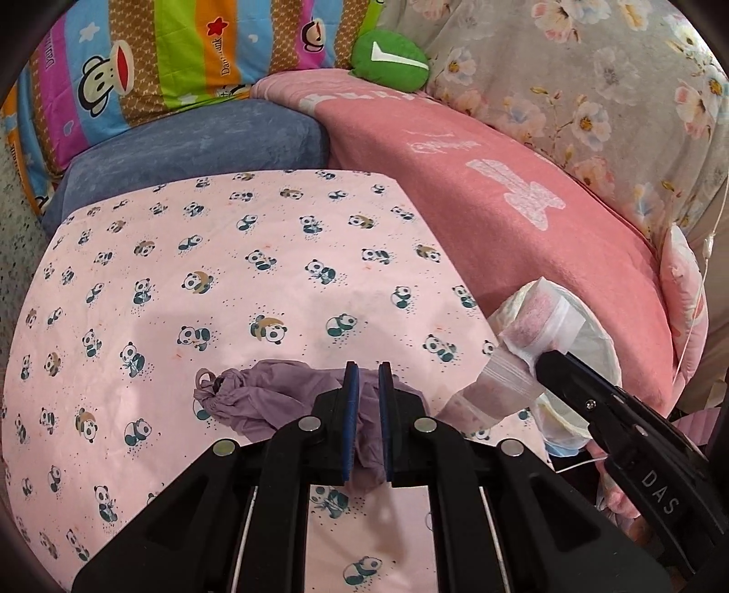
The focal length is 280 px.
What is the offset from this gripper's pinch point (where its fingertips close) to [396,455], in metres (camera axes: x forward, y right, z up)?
(-0.062, 0.007, -0.008)

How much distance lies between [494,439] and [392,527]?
127mm

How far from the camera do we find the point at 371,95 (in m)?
0.724

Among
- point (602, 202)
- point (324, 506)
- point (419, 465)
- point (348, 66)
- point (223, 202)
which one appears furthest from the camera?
point (348, 66)

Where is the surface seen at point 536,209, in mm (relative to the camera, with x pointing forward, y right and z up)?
(473, 332, 181)

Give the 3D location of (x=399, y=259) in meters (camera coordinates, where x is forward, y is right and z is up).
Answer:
(0.346, 0.036, 0.049)

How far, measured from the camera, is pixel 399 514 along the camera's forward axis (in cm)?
17.5

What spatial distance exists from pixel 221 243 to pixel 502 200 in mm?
454

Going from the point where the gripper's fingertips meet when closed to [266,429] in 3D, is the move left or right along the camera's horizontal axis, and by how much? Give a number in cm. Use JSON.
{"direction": "left", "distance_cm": 7.7}

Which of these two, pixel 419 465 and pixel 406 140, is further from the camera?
pixel 406 140

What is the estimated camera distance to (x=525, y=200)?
1.579ft

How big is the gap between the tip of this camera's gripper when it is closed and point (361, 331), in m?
0.141

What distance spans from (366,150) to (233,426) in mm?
594

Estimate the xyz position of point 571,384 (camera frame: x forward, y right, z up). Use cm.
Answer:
(10.0, 9.1, -3.9)

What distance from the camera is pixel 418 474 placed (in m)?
0.065

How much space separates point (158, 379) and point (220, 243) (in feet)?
0.576

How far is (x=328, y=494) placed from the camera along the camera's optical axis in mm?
176

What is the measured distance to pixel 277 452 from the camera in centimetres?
6.5

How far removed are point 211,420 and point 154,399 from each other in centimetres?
6.0

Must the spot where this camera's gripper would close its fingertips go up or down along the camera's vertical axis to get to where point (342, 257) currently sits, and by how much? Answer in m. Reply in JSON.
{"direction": "up", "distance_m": 0.083}

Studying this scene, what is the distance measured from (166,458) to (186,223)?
28.5 cm

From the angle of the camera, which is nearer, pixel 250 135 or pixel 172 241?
pixel 172 241

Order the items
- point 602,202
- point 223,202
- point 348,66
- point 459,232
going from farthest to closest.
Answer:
1. point 348,66
2. point 602,202
3. point 459,232
4. point 223,202

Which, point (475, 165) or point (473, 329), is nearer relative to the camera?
point (473, 329)

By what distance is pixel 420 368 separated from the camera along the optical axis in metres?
0.261

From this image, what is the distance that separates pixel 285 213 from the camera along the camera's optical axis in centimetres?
35.2

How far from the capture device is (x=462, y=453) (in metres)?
0.064
